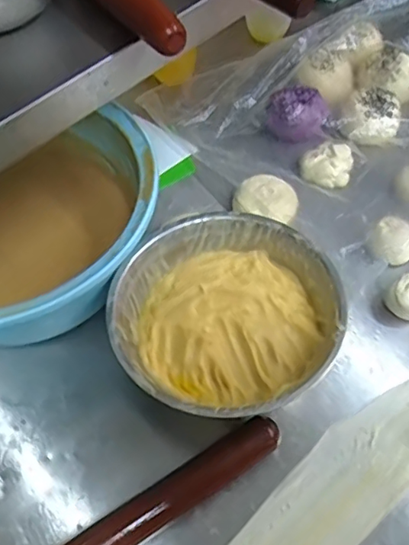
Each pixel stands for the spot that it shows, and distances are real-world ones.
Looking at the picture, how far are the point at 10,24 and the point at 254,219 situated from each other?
322 mm

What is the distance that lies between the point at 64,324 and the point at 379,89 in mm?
580

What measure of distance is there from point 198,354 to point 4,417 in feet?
0.75

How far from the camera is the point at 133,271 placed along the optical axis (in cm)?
64.8

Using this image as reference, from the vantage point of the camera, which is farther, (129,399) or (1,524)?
(129,399)

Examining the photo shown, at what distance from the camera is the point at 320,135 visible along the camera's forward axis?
2.672 feet

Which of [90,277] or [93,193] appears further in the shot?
[93,193]

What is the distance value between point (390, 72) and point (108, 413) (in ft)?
2.17

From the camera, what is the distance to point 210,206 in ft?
2.58

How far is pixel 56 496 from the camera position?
0.57m

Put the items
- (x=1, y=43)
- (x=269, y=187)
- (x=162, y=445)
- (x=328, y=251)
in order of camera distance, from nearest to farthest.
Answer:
(x=1, y=43)
(x=162, y=445)
(x=328, y=251)
(x=269, y=187)

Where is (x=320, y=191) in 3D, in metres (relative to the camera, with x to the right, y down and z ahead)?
(0.156, -0.109, 0.760)

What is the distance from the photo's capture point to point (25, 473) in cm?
58.0

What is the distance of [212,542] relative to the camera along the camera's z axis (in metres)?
0.53

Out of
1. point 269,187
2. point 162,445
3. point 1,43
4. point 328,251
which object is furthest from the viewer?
point 269,187

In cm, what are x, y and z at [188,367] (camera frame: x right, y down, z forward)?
(-1.7, 10.6, 61.0)

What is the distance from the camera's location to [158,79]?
0.94m

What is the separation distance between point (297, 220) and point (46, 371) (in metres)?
0.36

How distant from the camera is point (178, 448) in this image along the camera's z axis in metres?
0.60

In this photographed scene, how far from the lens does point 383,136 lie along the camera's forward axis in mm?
814

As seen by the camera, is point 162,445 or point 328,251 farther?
point 328,251

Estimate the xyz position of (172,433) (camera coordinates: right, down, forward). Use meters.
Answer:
(-0.036, 0.179, 0.608)

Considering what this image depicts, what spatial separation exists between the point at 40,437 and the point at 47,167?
35.3 centimetres
